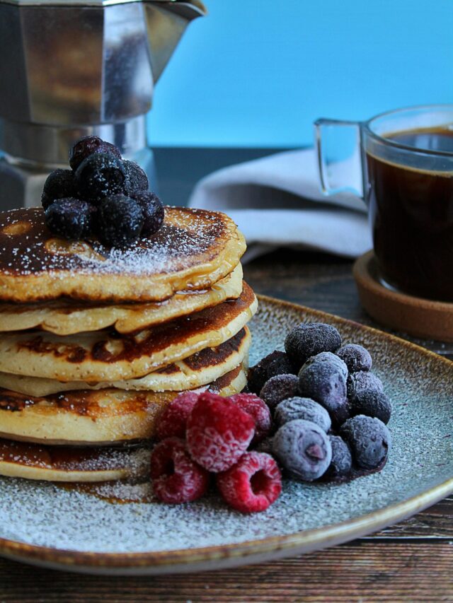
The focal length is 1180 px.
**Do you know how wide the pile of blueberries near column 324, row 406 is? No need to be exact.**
Roughly 0.04 m.

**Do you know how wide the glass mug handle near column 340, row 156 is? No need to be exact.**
Roughly 0.02 m.

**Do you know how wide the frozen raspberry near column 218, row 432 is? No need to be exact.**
Roughly 0.02 m.

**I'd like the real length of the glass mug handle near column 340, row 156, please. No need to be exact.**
Roughly 0.04 m.

